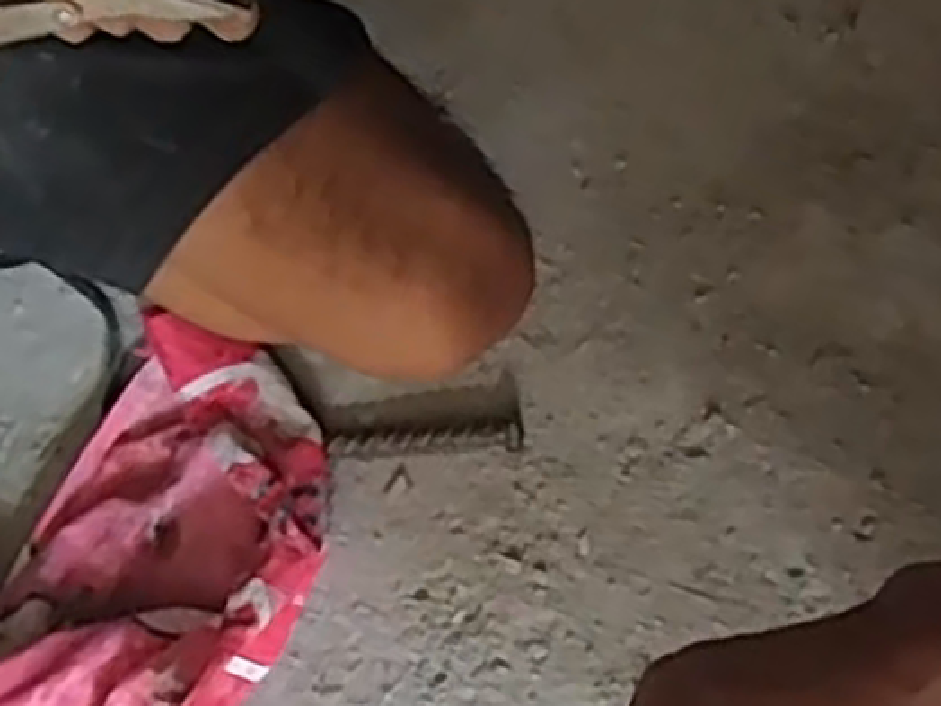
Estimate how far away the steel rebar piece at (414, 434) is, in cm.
73.7
